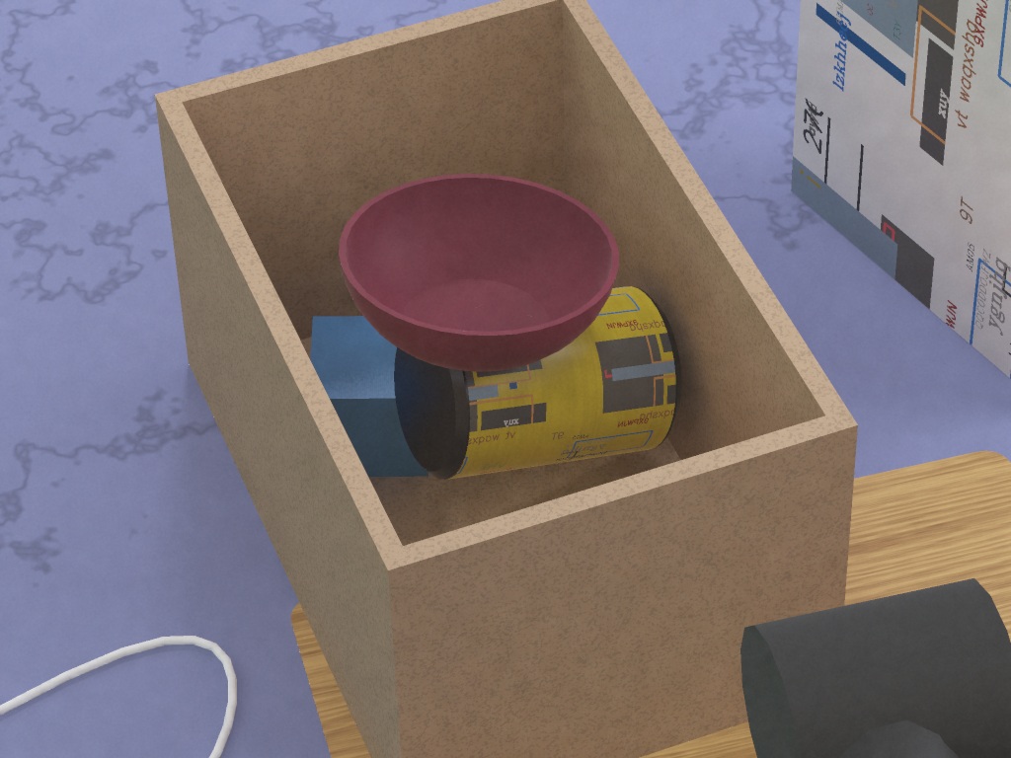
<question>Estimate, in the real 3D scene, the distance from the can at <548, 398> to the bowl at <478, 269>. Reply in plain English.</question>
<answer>The bowl at <478, 269> lies at a distance from the can at <548, 398> of about 7 centimetres.</answer>
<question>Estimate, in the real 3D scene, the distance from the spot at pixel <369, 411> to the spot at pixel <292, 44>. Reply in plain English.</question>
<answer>The spot at pixel <292, 44> lies at a distance from the spot at pixel <369, 411> of about 32 centimetres.</answer>
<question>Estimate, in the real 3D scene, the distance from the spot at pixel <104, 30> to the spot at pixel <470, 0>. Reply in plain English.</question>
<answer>The spot at pixel <470, 0> lies at a distance from the spot at pixel <104, 30> of about 19 centimetres.</answer>
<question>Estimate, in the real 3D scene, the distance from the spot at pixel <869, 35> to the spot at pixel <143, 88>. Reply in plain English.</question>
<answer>The spot at pixel <143, 88> lies at a distance from the spot at pixel <869, 35> of about 40 centimetres.</answer>
